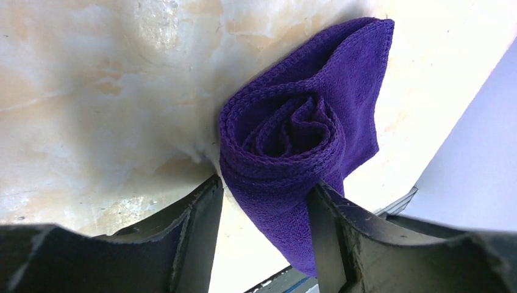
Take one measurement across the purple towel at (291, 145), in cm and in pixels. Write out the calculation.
Real size ~ 12.4 cm
Edges: (254, 222), (355, 19)
Size in the image = sqrt((355 - 254)**2 + (222 - 19)**2) = 227 px
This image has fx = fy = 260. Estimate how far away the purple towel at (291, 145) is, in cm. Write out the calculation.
Depth = focal length * real size / size in the image = 260 * 12.4 / 227 = 14.2 cm
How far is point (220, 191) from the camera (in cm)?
14.2
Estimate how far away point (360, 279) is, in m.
0.067
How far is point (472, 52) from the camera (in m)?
0.363
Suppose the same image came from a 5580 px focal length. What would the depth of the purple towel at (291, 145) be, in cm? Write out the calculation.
Depth = focal length * real size / size in the image = 5580 * 12.4 / 227 = 304.8 cm
